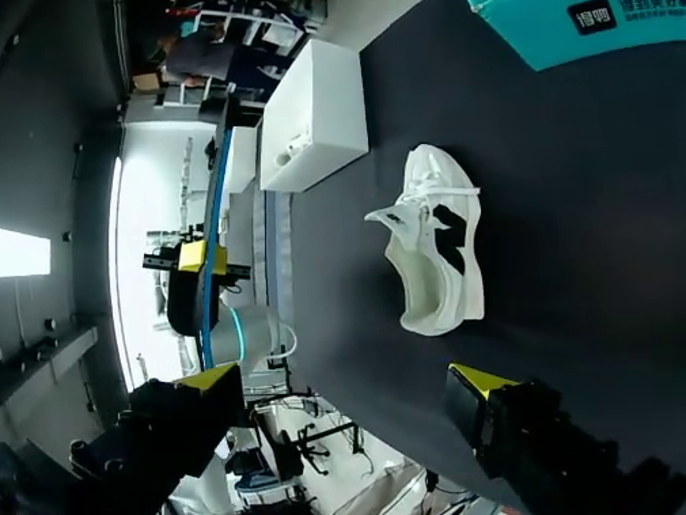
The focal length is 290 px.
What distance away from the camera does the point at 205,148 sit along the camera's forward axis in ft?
13.68

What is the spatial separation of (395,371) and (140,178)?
16.278 ft

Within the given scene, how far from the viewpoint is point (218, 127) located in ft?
11.51

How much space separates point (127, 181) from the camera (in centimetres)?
363.5

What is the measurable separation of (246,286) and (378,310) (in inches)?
51.28

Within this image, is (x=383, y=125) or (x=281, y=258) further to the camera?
(x=281, y=258)

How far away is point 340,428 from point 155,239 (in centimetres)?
183.9

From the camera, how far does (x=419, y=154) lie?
0.41m

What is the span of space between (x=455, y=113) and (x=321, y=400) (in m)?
2.10

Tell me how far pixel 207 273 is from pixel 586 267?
1.316 ft

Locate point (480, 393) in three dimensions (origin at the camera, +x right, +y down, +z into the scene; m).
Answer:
(0.044, 0.044, 0.077)

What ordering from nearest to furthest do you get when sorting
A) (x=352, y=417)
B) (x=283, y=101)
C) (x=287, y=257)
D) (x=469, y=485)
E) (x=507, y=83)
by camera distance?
(x=507, y=83) → (x=469, y=485) → (x=352, y=417) → (x=283, y=101) → (x=287, y=257)

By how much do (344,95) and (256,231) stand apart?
1.05 metres

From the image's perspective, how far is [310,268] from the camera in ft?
2.90

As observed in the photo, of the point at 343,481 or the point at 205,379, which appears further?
the point at 343,481

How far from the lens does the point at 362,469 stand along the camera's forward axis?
2.03 meters

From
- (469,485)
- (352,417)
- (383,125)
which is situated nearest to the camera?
(469,485)

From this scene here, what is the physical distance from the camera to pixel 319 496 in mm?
2879

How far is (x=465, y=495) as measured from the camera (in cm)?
73.1

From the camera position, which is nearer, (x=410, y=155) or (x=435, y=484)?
(x=410, y=155)

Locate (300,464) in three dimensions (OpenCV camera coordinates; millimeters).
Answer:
(-477, 2298, 2554)

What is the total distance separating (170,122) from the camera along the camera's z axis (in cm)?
387.9

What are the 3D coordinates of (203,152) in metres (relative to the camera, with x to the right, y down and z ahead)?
(-2.356, -1.776, 4.176)
